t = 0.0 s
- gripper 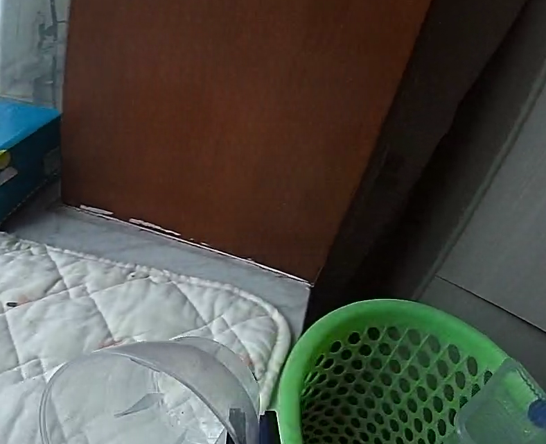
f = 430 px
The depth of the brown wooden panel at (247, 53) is 0.33 m.
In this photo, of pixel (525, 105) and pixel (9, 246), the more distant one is pixel (525, 105).
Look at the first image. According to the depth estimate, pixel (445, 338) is 0.37 m from the camera.
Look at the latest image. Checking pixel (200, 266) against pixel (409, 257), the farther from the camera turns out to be pixel (409, 257).
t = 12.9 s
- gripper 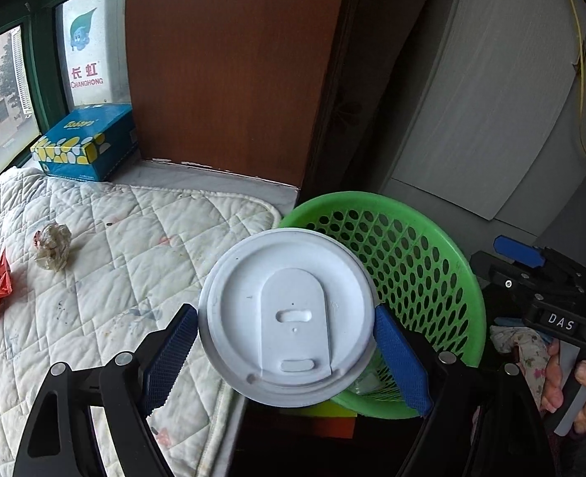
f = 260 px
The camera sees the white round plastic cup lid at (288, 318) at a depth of 0.11 m.
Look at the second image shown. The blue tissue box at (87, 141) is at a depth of 0.28 m.
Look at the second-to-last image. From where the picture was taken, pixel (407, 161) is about 0.67 m away.
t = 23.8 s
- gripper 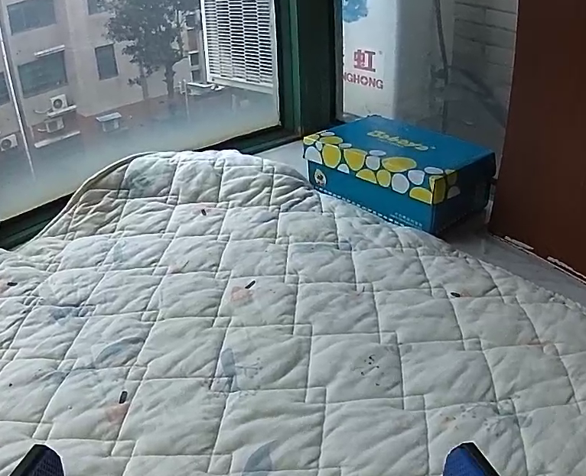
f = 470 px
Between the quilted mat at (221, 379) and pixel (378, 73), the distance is 0.89 m.
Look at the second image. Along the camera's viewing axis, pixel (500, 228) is 0.61 m out.
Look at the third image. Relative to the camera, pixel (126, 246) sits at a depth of 0.56 m.
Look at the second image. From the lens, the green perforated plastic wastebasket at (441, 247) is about 0.31 m away.
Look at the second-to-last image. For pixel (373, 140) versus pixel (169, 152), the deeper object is pixel (373, 140).
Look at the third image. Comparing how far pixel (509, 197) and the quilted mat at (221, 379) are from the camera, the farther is pixel (509, 197).
